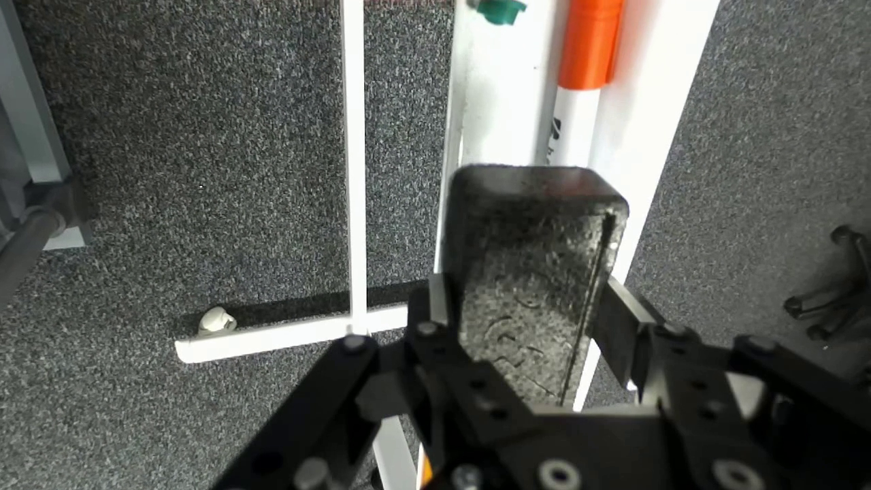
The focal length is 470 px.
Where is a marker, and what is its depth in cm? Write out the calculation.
Location: (573, 89)
Endpoints: (559, 78), (604, 85)
Size in the image = √((604 − 559)² + (85 − 78)²) = 46 px
Actual size ≈ 1.7 cm
Depth = focal length × actual size / size in the image = 470 × 1.7 / 46 = 17.4 cm
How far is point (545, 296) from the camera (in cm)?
14.5
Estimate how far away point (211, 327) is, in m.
1.031
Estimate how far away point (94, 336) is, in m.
1.011
